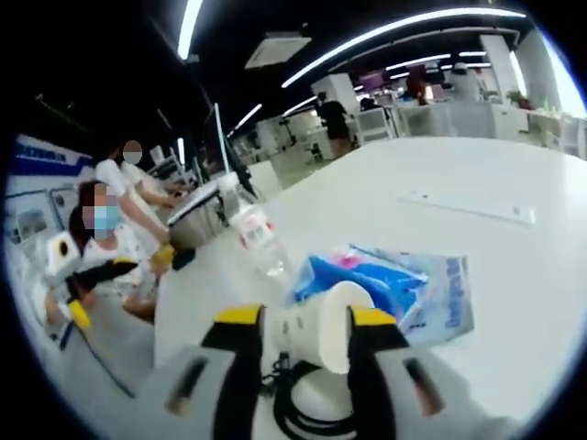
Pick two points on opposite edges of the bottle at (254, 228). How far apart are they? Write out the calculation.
Actual size ~ 4.9 cm
Edges: (240, 237), (268, 220)
Apparent size = sqrt((268 - 240)**2 + (237 - 220)**2) = 33 px
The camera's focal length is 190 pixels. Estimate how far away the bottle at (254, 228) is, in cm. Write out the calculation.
Distance = focal length * actual size / apparent size = 190 * 4.9 / 33 = 28.2 cm
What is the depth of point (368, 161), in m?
0.666
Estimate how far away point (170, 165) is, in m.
3.865
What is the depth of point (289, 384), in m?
0.132
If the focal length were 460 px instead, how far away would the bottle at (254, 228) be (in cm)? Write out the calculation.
Distance = focal length * actual size / apparent size = 460 * 4.9 / 33 = 68.3 cm
